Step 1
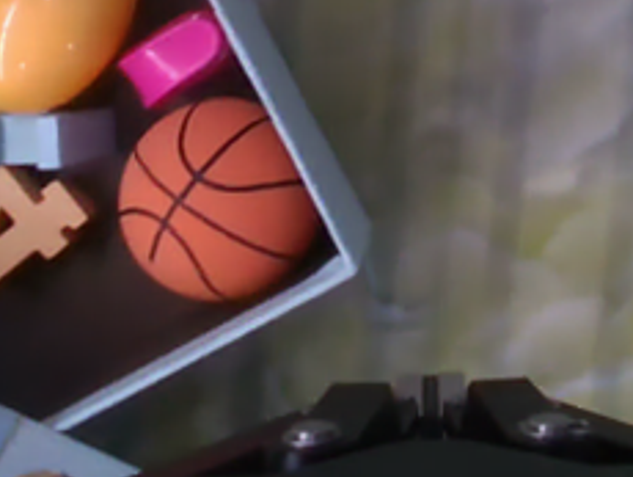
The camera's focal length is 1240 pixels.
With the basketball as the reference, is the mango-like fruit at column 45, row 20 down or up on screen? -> up
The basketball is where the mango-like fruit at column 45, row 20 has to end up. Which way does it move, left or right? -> right
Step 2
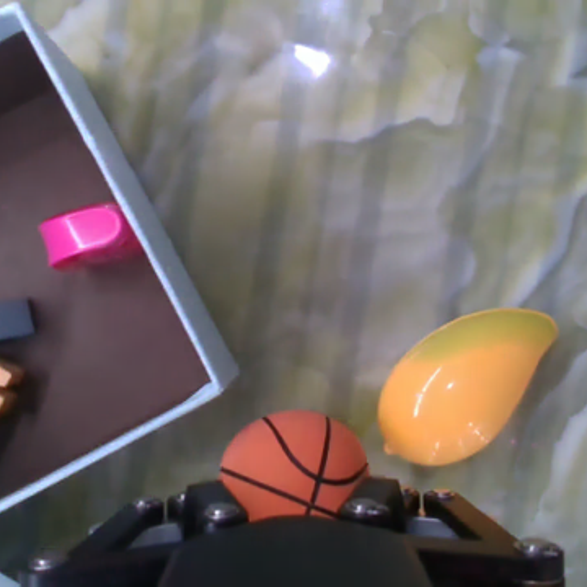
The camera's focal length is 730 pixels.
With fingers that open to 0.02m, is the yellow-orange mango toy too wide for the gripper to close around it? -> yes
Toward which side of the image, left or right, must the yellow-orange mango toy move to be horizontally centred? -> left
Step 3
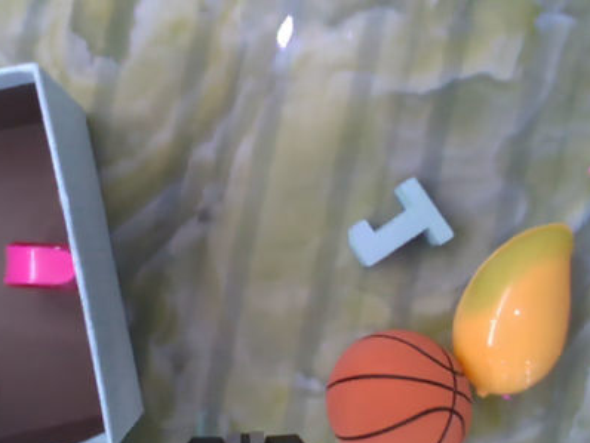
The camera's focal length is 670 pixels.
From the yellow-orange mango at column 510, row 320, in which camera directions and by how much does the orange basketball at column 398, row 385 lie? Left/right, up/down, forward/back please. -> left 0.053m, down 0.023m, back 0.025m
